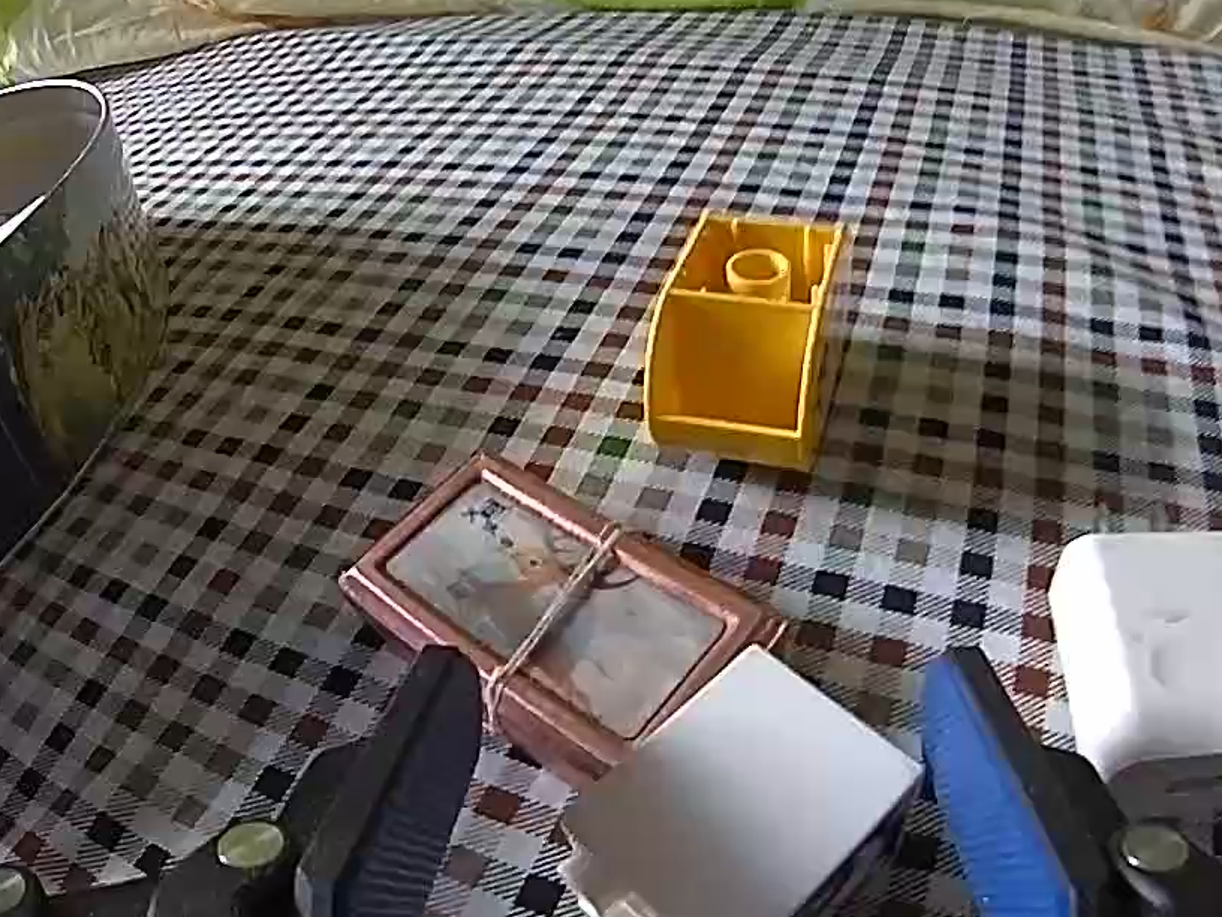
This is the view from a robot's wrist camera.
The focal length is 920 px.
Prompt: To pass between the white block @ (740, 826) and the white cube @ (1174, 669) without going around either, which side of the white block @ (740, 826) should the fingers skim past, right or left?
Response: right

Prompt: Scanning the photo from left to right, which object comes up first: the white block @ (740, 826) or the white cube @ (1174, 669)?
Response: the white block

